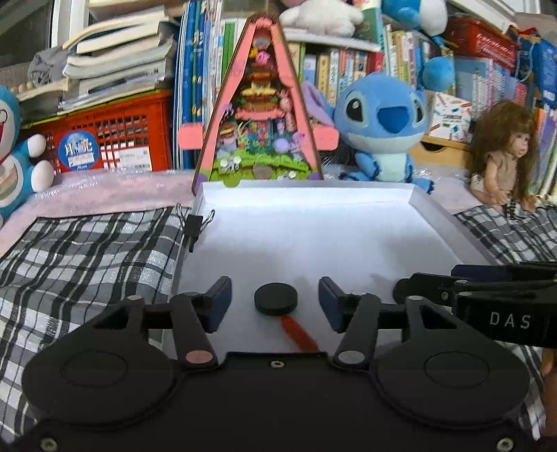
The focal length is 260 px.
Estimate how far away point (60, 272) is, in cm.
19.1
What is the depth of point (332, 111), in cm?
36.5
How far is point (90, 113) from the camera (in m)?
0.32
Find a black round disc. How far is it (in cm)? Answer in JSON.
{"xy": [275, 298], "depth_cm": 19.0}
